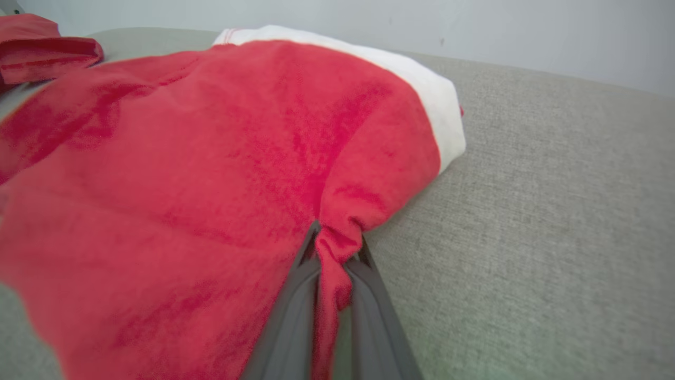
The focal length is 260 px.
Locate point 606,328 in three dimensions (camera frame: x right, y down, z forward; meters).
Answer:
(0.075, 0.033, 0.066)

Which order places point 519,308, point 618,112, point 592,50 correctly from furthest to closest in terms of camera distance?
point 592,50
point 618,112
point 519,308

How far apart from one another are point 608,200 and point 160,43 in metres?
0.39

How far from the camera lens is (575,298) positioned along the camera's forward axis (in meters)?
0.07

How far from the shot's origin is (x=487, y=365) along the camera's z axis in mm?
67

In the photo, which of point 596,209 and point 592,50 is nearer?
point 596,209

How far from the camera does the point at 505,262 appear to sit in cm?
8.2

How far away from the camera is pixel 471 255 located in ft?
0.28

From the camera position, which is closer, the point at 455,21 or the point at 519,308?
the point at 519,308

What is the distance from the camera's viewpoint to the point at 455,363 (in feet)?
0.22

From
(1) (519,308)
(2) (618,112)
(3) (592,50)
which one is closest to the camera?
(1) (519,308)

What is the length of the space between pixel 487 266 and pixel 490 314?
1.5 cm

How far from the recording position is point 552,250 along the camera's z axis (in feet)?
0.27

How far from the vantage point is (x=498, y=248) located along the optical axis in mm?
85

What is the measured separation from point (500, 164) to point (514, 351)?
79mm

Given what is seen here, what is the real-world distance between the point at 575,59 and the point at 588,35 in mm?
36

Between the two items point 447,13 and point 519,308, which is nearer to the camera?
point 519,308

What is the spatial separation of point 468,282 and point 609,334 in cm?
3.8

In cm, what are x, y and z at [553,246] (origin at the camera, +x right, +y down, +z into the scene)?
(7.4, 1.2, 8.4)

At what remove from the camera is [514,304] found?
0.07m

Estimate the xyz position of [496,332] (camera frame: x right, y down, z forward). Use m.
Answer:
(0.045, 0.034, 0.070)

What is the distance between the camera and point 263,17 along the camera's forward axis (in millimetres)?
507

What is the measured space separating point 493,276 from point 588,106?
120mm
